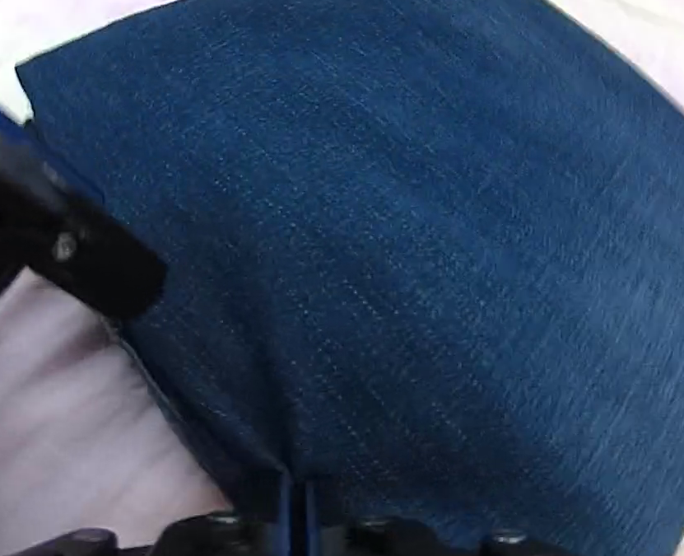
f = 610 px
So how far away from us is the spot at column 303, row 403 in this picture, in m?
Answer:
Maybe 0.126m.
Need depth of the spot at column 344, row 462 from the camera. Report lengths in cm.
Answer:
The depth is 12.2cm.
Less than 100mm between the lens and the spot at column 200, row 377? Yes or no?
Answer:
no
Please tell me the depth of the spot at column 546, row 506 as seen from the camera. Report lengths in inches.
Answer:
It's roughly 4.7in from the lens.
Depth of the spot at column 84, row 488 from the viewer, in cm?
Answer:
Looks like 14.1cm.
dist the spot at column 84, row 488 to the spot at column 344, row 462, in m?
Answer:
Around 0.071m.
